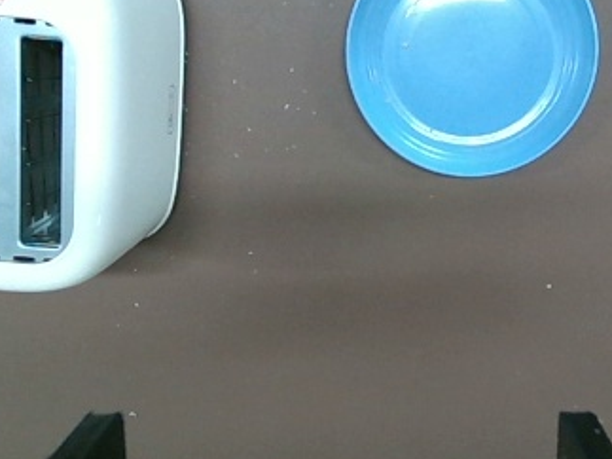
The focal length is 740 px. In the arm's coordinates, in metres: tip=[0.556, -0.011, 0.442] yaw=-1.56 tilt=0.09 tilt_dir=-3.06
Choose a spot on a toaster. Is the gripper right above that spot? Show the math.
Toaster: at (36, 122)
Going straight down, the gripper lands at: (374, 132)
Offset right in the picture ≈ -0.216 m
Offset up in the picture ≈ 0.028 m
Picture right, in the arm's axes = (cos(yaw), sin(yaw)) = (cos(-1.56), sin(-1.56)) = (0.011, -1.000)
Picture up, in the arm's axes = (-sin(yaw), cos(yaw)) = (1.000, 0.011)
Move = offset right × picture right + offset up × picture up = -0.216 × (0.011, -1.000) + 0.028 × (1.000, 0.011) = (0.026, 0.216) m
Target = tip + move = (0.556, -0.011) + (0.026, 0.216) = (0.582, 0.205) m
Distance to move = √(0.026² + 0.216²) = 0.218 m
Lined up (within 0.02 m)? 0.218 ≥ 0.02, so no
